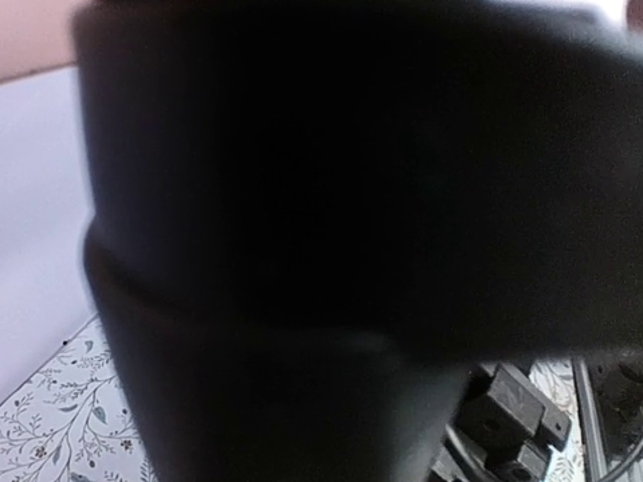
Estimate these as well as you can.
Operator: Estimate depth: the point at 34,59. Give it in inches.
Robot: 18 inches.
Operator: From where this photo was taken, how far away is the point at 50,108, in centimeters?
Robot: 50 centimeters.
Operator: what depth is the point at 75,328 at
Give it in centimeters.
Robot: 62 centimeters.
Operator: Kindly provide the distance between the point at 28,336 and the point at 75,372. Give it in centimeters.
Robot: 8 centimeters.
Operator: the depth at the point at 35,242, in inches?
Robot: 21 inches.
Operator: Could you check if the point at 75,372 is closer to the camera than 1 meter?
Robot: Yes.
